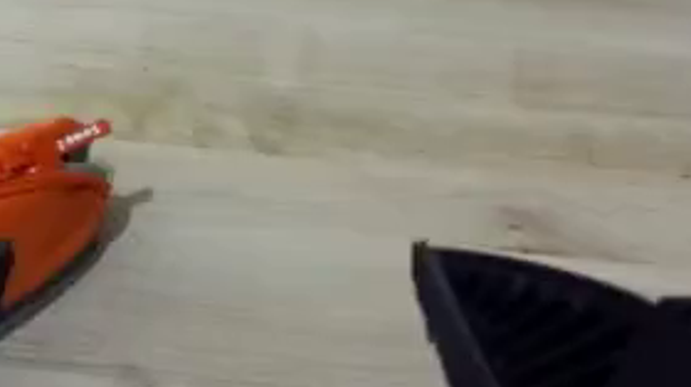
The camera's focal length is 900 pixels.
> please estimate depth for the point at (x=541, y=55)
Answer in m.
~0.565m
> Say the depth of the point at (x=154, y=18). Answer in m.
~0.545m
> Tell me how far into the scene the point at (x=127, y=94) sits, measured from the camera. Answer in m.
~0.519m
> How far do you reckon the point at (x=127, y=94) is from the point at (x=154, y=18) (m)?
~0.057m
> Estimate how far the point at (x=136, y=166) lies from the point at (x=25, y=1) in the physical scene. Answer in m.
~0.139m
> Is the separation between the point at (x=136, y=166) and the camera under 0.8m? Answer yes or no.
yes
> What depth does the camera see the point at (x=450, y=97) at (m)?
~0.544m
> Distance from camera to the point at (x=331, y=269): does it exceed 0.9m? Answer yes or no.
no
